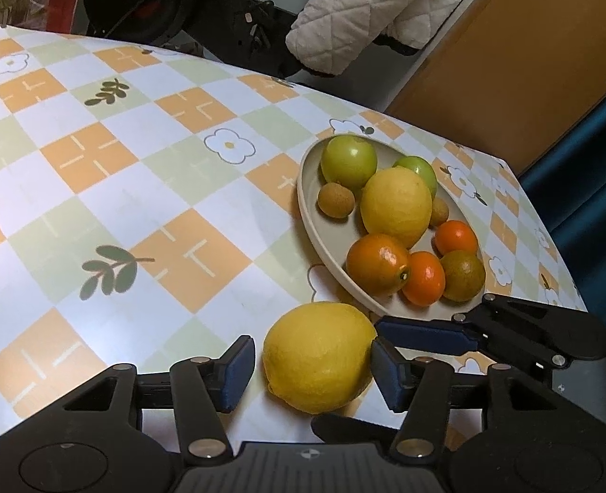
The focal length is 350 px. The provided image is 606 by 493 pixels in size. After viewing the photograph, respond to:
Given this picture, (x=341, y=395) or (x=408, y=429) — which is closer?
(x=408, y=429)

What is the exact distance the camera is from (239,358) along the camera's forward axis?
0.423 ft

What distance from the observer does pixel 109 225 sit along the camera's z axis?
0.636 feet

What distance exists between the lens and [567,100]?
0.514m

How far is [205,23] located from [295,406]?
1114 millimetres

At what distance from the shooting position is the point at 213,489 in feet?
0.148

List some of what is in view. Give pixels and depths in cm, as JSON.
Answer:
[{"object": "lemon", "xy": [319, 356], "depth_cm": 14.9}]

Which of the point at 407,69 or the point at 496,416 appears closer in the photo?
the point at 496,416

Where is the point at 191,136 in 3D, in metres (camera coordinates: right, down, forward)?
(-0.090, -0.089, 0.266)

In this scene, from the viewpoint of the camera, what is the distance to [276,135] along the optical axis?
1.041ft

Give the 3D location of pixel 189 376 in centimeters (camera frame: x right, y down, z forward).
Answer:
(-3.3, 3.8, 9.5)

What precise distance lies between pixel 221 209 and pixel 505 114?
24.71 inches

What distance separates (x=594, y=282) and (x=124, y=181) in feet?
2.642

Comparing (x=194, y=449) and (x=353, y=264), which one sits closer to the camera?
(x=194, y=449)

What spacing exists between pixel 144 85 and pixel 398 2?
0.588 meters

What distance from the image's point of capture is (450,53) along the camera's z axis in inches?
21.53

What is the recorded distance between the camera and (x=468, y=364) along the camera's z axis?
10.37 inches

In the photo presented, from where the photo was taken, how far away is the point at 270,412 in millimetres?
178
